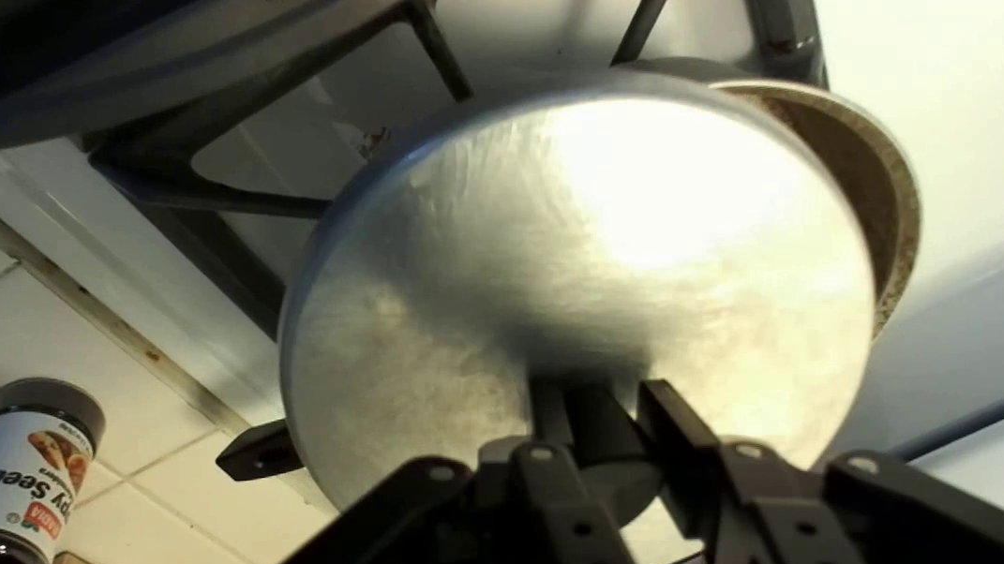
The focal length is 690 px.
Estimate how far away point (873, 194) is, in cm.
23.6
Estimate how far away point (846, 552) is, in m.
0.09
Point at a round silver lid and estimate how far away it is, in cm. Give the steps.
Pixel: (604, 232)
Opposite edges: (285, 307), (866, 254)
Size in pixels = sqrt((866 - 285)**2 + (307 - 254)**2) = 583 px
True size ~ 13.5 cm
Distance from the camera = focal length * true size / size in pixels = 690 * 13.5 / 583 = 16.0 cm
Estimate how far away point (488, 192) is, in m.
0.14
